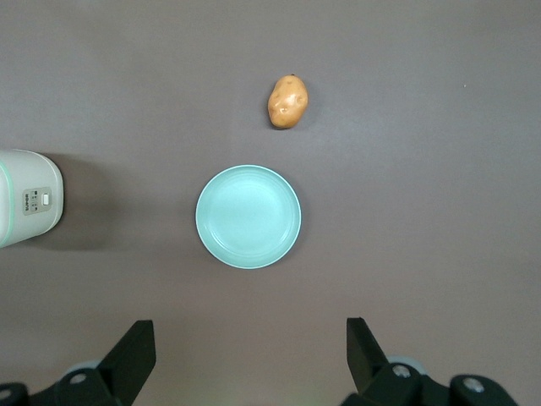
Q1. need distance the pale green plate near column 249, row 216 to the small control panel near column 36, row 202
[cm]
A1. 36.2 cm.

Q2. Width across the pale green plate near column 249, row 216, please. [cm]
A2. 19.8 cm.

Q3. Tell me the distance from the viewpoint to the pale green plate near column 249, row 216. [cm]
A3. 62.6 cm.

